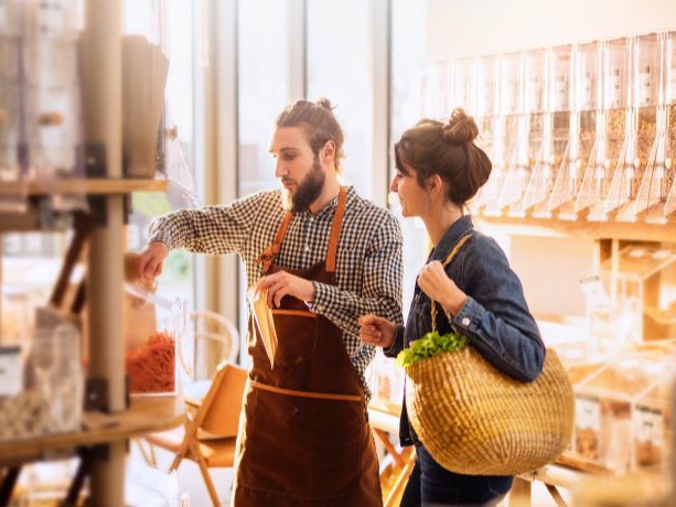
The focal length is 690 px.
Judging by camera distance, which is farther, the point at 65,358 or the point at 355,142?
the point at 355,142

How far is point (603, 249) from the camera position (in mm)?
2412

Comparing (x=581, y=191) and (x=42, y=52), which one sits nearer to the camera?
(x=42, y=52)

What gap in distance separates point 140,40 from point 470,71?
5.92 feet

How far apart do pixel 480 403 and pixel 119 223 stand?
835 millimetres

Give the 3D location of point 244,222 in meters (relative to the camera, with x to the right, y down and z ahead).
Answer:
(-0.33, -0.11, 2.40)

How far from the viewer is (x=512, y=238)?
9.97 feet

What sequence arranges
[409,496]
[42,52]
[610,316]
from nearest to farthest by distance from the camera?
[42,52] < [409,496] < [610,316]

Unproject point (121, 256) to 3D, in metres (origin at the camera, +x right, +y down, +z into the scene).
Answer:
(-0.38, 0.00, 1.20)

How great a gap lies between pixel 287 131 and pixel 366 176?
1845 millimetres

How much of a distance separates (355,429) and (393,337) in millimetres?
390

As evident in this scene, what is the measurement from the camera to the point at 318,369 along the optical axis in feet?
6.96

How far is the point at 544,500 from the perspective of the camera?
9.01 feet

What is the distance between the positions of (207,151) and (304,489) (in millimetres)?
2915

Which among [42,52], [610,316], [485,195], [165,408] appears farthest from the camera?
[485,195]

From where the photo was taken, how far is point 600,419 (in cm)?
181

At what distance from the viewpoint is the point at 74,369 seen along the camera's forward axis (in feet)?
3.67

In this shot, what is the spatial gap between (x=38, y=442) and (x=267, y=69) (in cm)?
384

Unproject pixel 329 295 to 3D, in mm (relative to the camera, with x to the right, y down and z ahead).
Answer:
(-26, 125, 2016)

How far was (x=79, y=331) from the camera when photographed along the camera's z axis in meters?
1.14

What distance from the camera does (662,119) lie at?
2229 millimetres

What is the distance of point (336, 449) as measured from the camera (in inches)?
83.9
